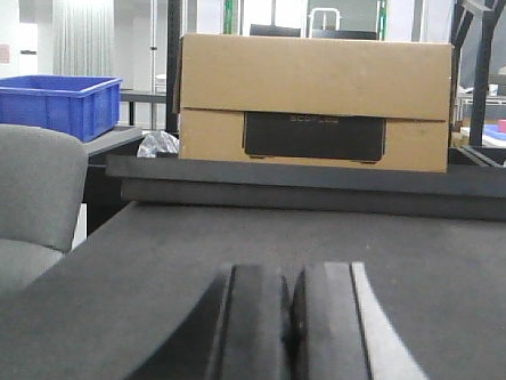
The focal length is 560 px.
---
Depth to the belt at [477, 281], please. 0.683 m
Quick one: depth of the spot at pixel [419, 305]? 0.615 m
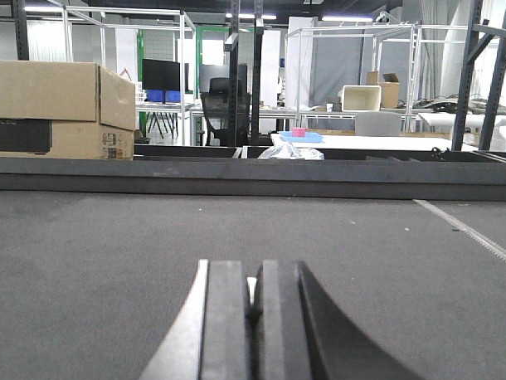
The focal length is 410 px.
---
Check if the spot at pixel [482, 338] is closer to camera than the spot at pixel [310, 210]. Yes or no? yes
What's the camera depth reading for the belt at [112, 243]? 0.670 m
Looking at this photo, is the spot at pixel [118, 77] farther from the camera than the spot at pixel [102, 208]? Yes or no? yes
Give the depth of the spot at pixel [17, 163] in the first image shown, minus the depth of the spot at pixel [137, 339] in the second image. 0.786 m
